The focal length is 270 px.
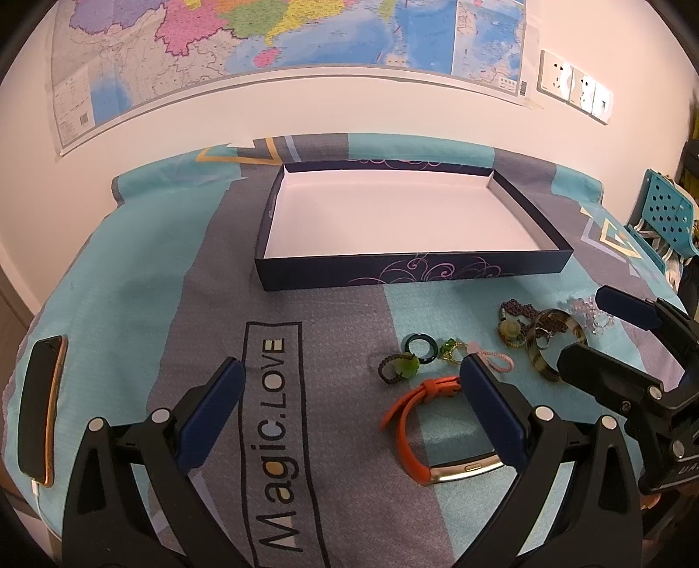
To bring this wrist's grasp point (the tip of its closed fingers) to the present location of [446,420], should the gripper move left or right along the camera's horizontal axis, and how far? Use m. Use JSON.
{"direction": "right", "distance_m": 0.055}

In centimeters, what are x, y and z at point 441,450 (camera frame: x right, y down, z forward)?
(5.0, 9.3, 12.1)

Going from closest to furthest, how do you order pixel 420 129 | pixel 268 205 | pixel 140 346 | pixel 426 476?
1. pixel 426 476
2. pixel 140 346
3. pixel 268 205
4. pixel 420 129

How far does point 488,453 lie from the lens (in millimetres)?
108

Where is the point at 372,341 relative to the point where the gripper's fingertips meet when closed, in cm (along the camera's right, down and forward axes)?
(1.4, 0.4, 4.2)

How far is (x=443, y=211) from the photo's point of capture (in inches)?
11.19

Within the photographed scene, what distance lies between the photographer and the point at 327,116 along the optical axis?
347 millimetres

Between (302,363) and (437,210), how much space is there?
223mm

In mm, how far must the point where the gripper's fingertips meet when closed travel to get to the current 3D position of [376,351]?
41

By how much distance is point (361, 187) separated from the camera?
1.034 feet

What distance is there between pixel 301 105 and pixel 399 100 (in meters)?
0.148

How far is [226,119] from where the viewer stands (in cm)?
32.5

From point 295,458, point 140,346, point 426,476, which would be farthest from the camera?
point 140,346

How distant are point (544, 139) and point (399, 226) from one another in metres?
0.413

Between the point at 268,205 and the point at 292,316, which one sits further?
the point at 268,205

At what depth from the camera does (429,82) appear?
314mm

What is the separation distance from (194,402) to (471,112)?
49.0cm

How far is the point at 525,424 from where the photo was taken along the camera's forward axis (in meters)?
0.059

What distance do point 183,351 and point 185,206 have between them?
0.758 feet

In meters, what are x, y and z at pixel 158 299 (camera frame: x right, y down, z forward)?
(-0.165, 0.015, 0.187)

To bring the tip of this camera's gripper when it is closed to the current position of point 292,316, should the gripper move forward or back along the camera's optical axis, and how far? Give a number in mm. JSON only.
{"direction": "forward", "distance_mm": 53}

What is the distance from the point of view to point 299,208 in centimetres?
28.0

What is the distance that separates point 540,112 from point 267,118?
48.4 centimetres

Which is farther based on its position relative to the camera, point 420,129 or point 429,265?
point 420,129

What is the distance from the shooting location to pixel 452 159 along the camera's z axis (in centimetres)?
38.3

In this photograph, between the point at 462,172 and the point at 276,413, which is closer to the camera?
the point at 276,413

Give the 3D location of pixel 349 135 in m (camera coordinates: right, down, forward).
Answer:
(-0.002, -0.220, 0.360)
